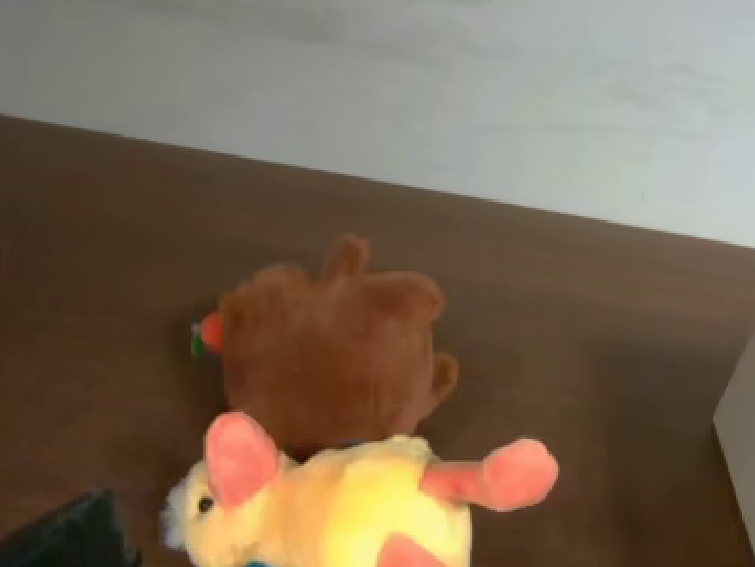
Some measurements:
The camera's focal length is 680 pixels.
From the camera's point of view, which way should the gripper move to reach the brown plush at (336, 372), right or left?
a: left
b: right
Answer: a
If the brown plush at (336, 372) is the target, is a rightward correction in the camera view the wrong move?
a: no
b: yes
Answer: b
